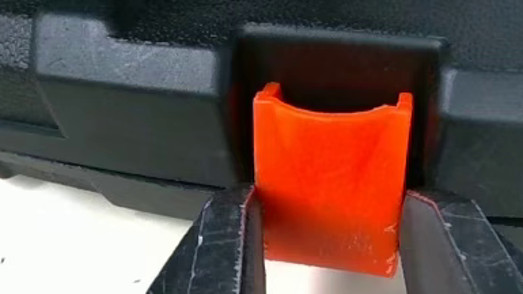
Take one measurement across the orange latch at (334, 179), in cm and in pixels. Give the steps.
Physical size ≈ 2.9 cm
Edges: (256, 174), (403, 185)
Size in pixels = √((403 - 256)² + (185 - 174)²) = 147 px
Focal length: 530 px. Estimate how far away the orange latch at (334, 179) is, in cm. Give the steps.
Depth = focal length × physical size / size in pixels = 530 × 2.9 / 147 = 10.5 cm
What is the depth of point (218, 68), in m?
0.092
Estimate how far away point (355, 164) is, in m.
0.100
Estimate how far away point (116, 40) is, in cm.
9.6
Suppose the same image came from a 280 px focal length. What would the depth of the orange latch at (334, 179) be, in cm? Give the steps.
Depth = focal length × physical size / size in pixels = 280 × 2.9 / 147 = 5.5 cm
